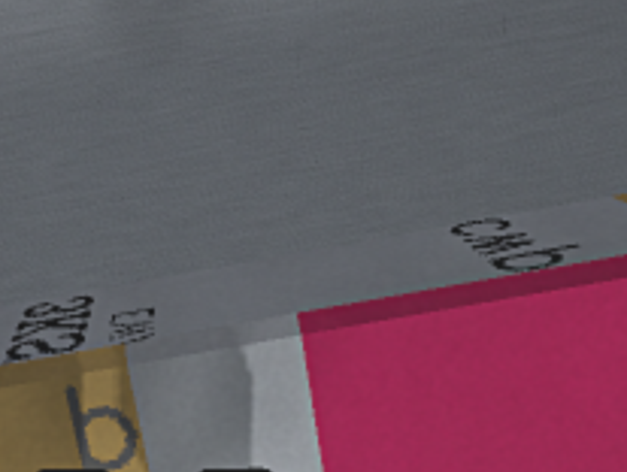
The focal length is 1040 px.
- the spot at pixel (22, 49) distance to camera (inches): 35
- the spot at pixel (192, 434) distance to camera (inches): 5
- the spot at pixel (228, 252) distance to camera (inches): 37
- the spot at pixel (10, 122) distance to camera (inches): 35
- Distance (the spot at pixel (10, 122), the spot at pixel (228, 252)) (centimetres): 23
